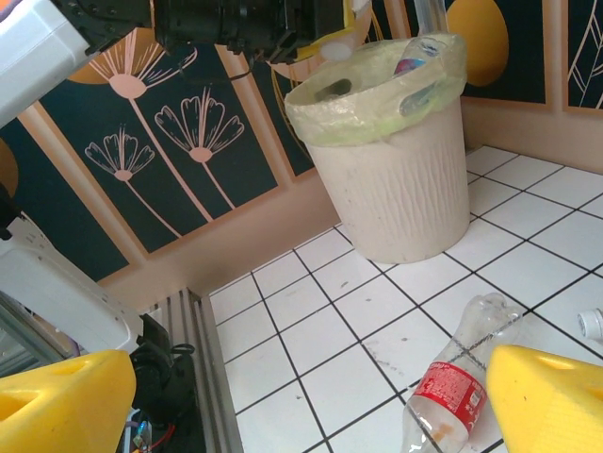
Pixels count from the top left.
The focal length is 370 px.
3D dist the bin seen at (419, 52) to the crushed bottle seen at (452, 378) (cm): 42
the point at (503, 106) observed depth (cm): 74
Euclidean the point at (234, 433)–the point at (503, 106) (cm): 76
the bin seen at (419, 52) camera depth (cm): 51
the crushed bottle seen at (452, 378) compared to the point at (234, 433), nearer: crushed bottle seen at (452, 378)
